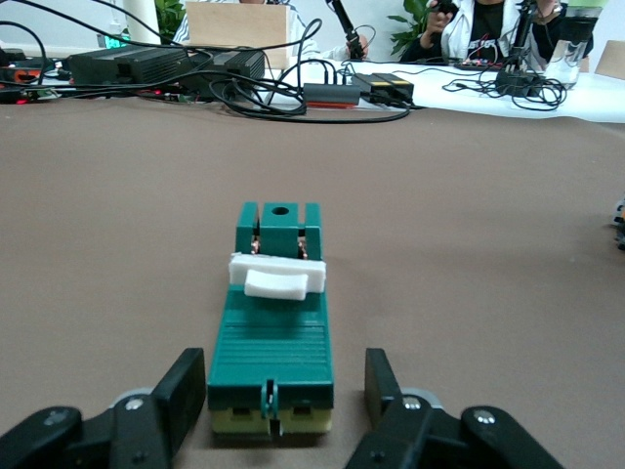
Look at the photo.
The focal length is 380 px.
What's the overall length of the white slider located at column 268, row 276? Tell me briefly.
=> End to end, the white slider located at column 268, row 276 spans about 0.038 m.
